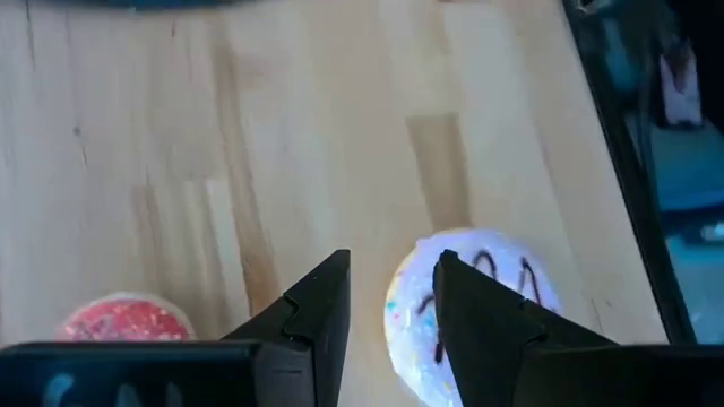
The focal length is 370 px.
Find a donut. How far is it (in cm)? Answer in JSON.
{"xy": [129, 315], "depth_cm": 13.6}
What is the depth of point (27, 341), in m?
0.14
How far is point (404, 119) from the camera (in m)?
0.20
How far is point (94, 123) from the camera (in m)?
0.16
